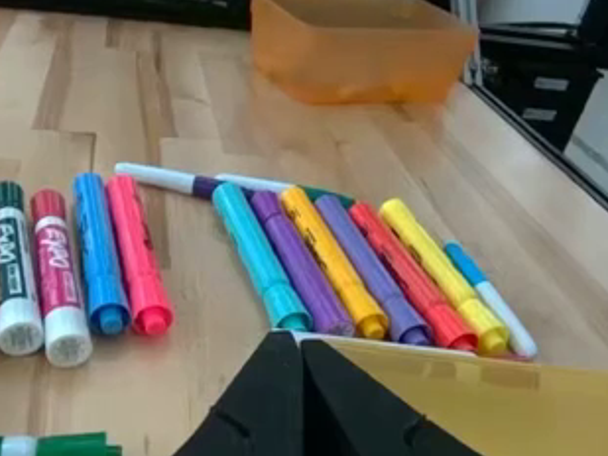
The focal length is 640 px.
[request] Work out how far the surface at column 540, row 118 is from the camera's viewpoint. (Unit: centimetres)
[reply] About 89.1 cm from the camera.
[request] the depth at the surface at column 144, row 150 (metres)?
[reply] 0.443 m or so.
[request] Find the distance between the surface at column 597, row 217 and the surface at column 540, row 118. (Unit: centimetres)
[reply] 44.4 cm or so.
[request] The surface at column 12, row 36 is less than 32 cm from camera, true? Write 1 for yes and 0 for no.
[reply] 0
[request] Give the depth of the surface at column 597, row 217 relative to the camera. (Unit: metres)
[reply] Roughly 0.482 m.
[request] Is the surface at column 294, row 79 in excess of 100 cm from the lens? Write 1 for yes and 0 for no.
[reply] 0
